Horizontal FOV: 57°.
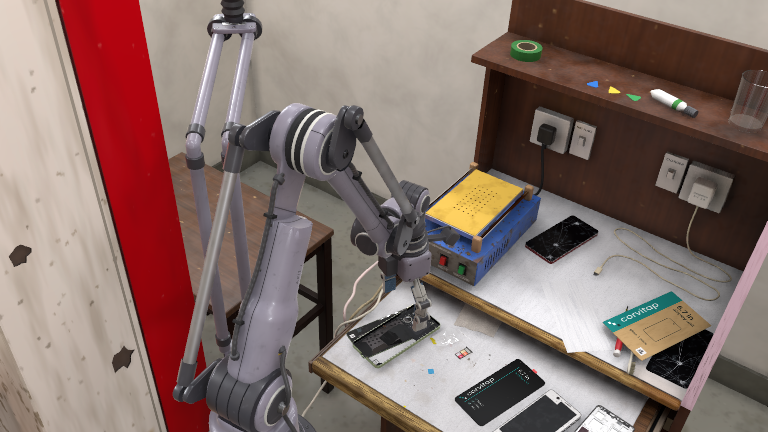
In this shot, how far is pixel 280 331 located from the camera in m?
0.816

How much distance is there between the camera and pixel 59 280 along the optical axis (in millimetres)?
862

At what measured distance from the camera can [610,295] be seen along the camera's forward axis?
4.620 ft

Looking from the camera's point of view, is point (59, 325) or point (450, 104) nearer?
point (59, 325)

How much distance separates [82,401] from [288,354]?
4.245 feet

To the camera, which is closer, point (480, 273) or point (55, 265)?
point (55, 265)

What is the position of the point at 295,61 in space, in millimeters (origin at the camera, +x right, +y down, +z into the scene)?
(-332, -579, 2678)

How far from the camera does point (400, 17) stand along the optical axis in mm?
2283

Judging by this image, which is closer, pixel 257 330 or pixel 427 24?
pixel 257 330

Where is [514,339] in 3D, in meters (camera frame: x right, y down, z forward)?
(0.250, 0.237, 1.369)

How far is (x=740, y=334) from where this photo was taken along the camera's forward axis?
2.101m

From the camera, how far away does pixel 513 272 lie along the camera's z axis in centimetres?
145.2

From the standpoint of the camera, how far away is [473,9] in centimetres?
210.7

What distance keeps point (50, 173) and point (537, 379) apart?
0.887 metres

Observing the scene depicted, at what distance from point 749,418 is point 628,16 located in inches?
54.40

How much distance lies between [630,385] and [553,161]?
0.572 meters

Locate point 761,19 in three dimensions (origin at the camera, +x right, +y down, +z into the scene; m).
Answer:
(0.876, -0.456, 1.658)

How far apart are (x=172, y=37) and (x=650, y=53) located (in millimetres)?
1682

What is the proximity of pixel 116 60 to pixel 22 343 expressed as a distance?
14.01 inches

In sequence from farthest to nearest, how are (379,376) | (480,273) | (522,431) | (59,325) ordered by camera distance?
(480,273)
(379,376)
(522,431)
(59,325)

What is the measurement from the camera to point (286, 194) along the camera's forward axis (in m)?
0.803

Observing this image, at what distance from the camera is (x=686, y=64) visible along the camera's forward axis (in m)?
1.341

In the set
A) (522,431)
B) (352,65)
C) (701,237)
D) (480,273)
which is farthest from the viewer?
(352,65)
